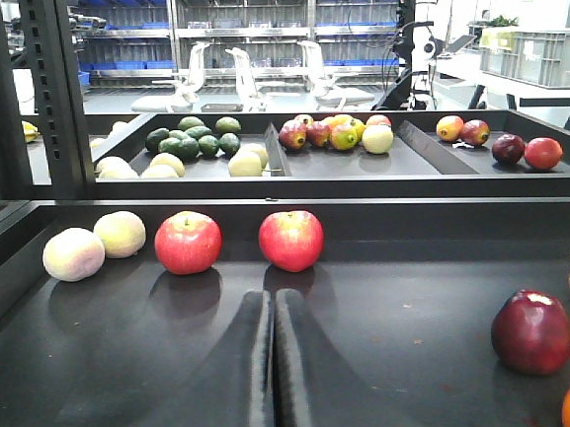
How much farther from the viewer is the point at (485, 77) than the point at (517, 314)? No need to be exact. 77 inches
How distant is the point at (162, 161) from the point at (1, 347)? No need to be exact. 22 inches
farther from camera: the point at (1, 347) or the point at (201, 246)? the point at (201, 246)
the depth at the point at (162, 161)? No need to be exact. 42 inches
